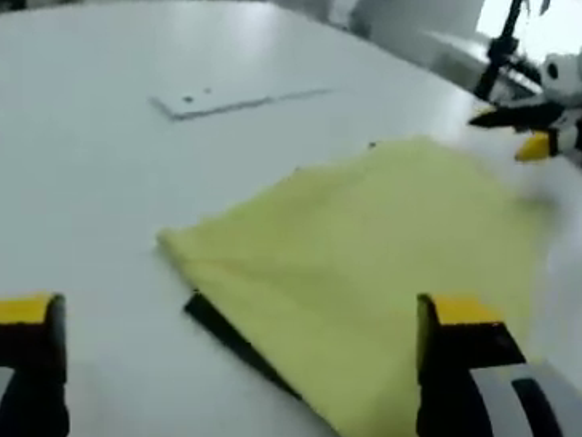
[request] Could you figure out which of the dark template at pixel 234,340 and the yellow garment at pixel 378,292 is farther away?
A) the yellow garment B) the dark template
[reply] A) the yellow garment
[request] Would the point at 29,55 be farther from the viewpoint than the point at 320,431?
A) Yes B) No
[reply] A) Yes
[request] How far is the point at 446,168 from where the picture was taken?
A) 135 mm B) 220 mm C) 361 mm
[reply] C) 361 mm
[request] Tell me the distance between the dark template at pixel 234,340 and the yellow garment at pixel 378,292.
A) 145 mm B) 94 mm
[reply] B) 94 mm
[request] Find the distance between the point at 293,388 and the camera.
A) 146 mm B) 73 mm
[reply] A) 146 mm
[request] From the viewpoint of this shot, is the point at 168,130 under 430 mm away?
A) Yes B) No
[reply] A) Yes
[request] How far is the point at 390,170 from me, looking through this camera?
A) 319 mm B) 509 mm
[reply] A) 319 mm
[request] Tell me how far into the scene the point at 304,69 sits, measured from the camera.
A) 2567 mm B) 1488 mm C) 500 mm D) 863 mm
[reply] C) 500 mm
